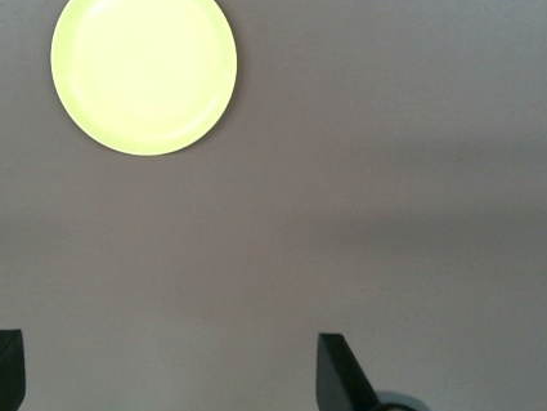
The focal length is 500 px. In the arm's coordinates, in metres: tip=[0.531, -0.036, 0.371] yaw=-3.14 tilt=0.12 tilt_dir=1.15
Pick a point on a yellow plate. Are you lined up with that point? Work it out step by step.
Yellow plate: at (144, 53)
Going straight down, the gripper lands at: (213, 141)
Error right in the picture ≈ -0.068 m
Error up in the picture ≈ 0.091 m
Picture right, in the arm's axes = (cos(yaw), sin(yaw)) = (cos(-3.14), sin(-3.14)) = (-1.000, -0.002)
Picture up, in the arm's axes = (-sin(yaw), cos(yaw)) = (0.002, -1.000)
Move = error right × picture right + error up × picture up = -0.068 × (-1.000, -0.002) + 0.091 × (0.002, -1.000) = (0.068, -0.091) m
New position = tip + move = (0.531, -0.036) + (0.068, -0.091) = (0.599, -0.127) m
Length of the move = √(0.068² + (-0.091)²) = 0.114 m
Lined up (within 0.02 m)? 0.114 ≥ 0.02, so no
